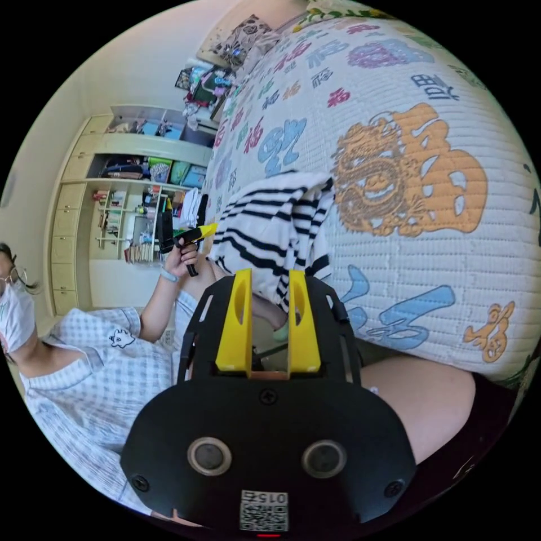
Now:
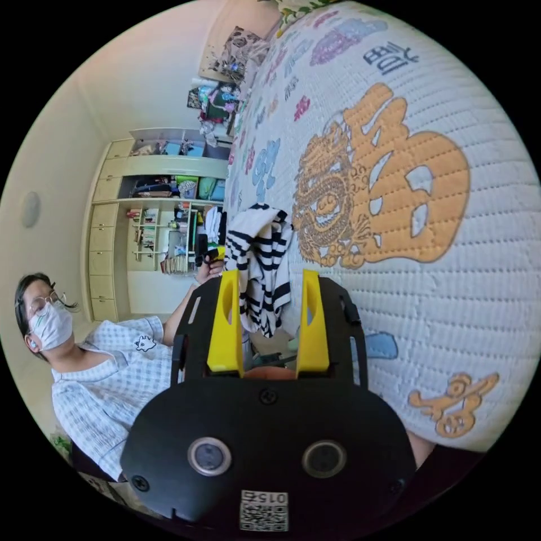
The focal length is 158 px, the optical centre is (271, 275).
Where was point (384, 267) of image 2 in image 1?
[438, 235]
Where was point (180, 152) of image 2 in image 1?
[157, 133]
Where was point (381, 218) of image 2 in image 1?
[432, 200]
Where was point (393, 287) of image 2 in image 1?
[447, 249]
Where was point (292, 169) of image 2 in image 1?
[327, 148]
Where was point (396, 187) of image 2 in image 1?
[442, 181]
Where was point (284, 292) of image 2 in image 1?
[324, 265]
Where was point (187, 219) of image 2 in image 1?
[156, 204]
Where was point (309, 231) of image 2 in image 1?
[355, 205]
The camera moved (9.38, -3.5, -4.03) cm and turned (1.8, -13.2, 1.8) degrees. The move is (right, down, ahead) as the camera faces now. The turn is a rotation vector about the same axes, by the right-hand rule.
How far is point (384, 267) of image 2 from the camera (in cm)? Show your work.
Same point in image 1: (438, 235)
Lens distortion: too large to triangulate
Depth by eye ~ 9.8 cm
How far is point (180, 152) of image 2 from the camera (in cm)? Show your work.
Same point in image 1: (157, 133)
Lens distortion: too large to triangulate
Depth by eye ~ 226.4 cm
